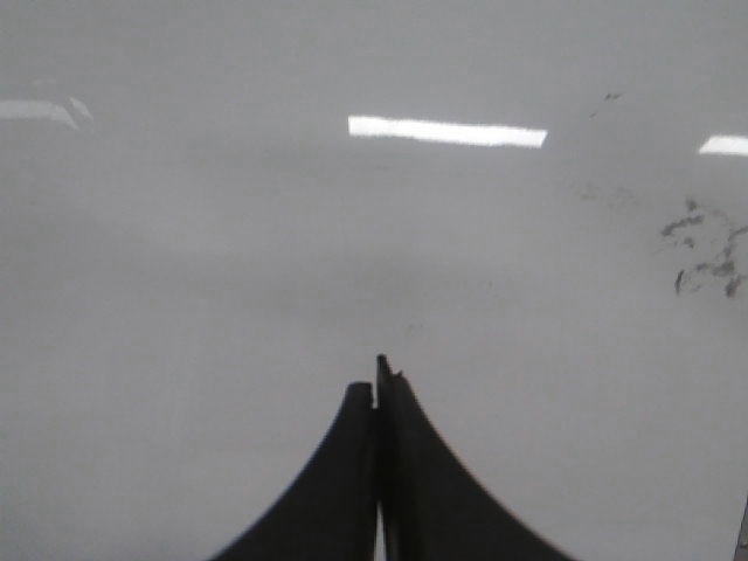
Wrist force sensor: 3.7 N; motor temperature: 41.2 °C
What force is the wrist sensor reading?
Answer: The wrist force sensor reads 3.7 N.
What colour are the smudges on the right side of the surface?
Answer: Dark grey
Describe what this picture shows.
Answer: A dark gripper is in front of a glossy, pale surface that has bright light reflections and some dark smudges on it.
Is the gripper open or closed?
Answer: The gripper is closed.
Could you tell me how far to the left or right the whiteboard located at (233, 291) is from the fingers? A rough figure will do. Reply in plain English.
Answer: It's 0.09 m left.
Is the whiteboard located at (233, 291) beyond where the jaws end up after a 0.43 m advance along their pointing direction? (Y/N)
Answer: N.
